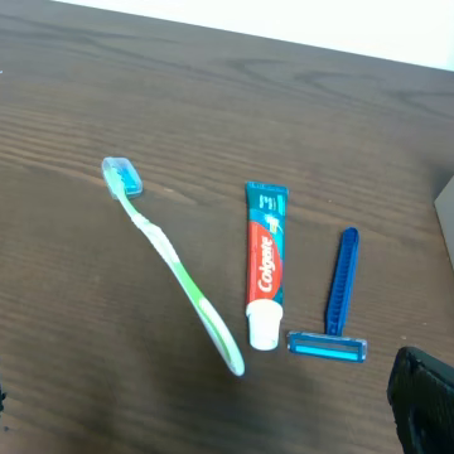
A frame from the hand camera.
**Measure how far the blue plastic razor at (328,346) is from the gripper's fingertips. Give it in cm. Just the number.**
17.3

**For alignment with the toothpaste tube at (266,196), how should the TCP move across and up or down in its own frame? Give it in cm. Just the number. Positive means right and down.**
(+6.2, +4.5)

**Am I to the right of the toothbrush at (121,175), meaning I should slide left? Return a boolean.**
True

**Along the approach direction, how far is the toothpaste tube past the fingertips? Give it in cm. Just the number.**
22.5

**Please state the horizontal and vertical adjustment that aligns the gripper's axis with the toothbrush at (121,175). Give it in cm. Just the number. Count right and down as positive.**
(-5.0, +3.2)

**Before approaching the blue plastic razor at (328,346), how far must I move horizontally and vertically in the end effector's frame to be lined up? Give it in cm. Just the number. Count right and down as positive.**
(+8.4, +9.7)

